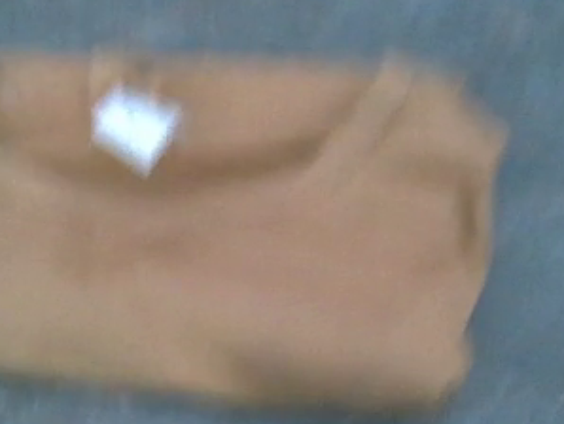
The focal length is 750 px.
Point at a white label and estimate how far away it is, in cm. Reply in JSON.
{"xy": [133, 122], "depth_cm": 26.8}
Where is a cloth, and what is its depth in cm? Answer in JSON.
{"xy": [296, 260], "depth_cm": 26.0}
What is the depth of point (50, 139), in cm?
29.0
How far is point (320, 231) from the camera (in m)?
0.268
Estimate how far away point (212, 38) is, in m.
0.363
